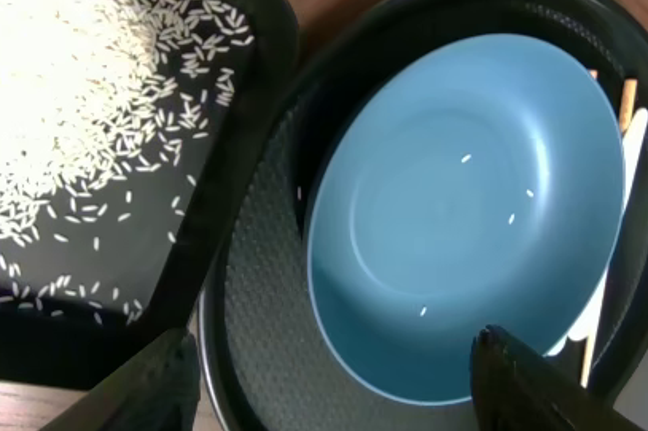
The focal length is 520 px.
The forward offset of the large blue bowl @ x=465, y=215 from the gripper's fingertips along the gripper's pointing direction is 21 cm.
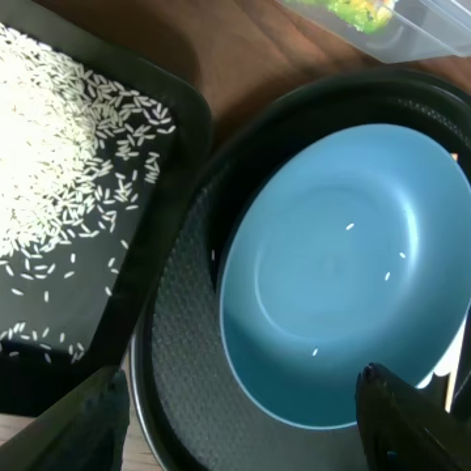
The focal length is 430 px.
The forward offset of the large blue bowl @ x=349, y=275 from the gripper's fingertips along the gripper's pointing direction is 21 cm.
